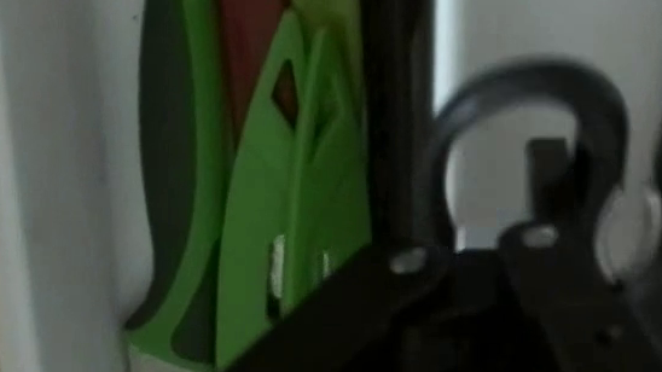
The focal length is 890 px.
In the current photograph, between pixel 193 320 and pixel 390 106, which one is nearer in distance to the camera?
pixel 390 106

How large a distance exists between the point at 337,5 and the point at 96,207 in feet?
0.27

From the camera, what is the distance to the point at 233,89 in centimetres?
22.2

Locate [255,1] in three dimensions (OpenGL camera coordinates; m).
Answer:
(-0.017, 0.043, -0.210)

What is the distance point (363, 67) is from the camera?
213mm

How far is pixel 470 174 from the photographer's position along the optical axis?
0.21m

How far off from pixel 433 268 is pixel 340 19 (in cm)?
10.3

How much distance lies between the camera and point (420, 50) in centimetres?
19.5

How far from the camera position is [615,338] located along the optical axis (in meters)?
0.10

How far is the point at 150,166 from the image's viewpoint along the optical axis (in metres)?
0.23

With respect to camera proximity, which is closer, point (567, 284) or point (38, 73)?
point (567, 284)

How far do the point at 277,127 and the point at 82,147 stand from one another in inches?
1.86

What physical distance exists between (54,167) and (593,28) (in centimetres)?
13.3

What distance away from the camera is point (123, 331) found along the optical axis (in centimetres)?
25.0

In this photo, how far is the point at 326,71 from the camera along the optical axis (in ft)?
0.69

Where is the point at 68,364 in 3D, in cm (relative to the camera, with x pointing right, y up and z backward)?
(-6.4, -4.4, -24.1)

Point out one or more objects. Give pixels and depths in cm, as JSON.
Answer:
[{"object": "black scissors", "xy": [551, 81], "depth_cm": 16.7}]

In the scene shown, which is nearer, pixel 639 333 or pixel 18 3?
pixel 639 333
